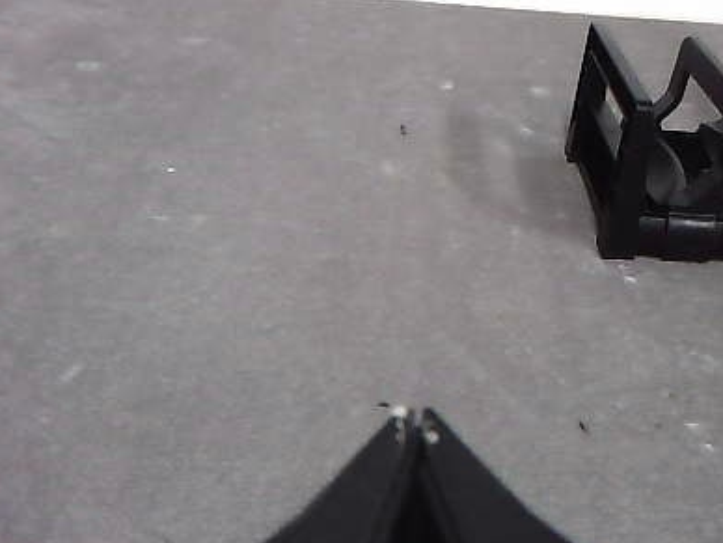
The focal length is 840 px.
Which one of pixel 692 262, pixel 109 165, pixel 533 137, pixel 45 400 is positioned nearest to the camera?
pixel 45 400

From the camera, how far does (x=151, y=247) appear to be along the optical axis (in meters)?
0.39

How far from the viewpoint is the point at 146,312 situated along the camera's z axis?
13.67 inches

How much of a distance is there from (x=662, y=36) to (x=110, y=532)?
0.61 metres

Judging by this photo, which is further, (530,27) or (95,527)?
(530,27)

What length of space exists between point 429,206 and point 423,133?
0.298 feet

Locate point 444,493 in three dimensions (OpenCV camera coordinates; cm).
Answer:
(1.0, 2.6, 10.0)

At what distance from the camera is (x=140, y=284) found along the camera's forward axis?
363mm

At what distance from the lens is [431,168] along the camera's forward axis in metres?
0.47

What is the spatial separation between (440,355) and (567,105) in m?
0.29

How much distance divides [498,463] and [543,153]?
9.92 inches

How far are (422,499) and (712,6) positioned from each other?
2.433ft

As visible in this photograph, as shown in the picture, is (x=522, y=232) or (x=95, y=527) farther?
(x=522, y=232)

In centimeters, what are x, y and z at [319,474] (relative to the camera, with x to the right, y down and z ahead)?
(-1.4, 6.7, 27.9)

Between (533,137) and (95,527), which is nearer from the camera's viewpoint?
(95,527)

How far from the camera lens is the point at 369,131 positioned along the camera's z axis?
506 mm

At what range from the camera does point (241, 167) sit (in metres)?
0.46

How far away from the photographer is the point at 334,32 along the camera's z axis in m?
0.65

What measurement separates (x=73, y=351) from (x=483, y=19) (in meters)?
0.49

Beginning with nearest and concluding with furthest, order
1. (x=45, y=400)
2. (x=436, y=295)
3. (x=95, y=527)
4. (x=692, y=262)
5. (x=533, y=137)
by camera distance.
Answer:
(x=95, y=527), (x=45, y=400), (x=436, y=295), (x=692, y=262), (x=533, y=137)

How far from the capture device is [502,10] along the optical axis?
72.8 centimetres

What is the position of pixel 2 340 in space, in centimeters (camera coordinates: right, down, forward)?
(-13.4, 2.6, 32.9)

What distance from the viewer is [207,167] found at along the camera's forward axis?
45.5cm
